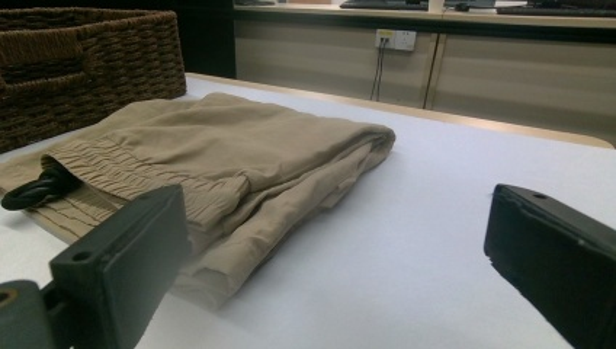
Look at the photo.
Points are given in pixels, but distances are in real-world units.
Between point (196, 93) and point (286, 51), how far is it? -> Around 47.4 inches.
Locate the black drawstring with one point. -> (35, 191)
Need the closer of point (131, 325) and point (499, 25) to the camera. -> Point (131, 325).
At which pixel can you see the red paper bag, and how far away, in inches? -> There isn't a red paper bag in this view.
